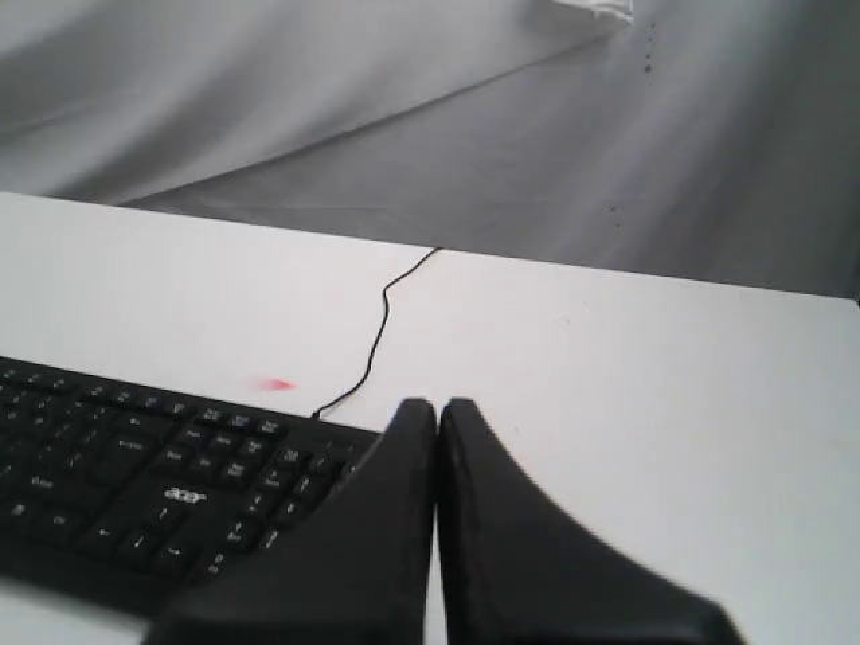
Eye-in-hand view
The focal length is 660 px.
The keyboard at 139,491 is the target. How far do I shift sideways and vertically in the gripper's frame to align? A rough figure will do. Go 15 cm left and 14 cm down.
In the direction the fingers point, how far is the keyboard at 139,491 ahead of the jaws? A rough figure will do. 19 cm.
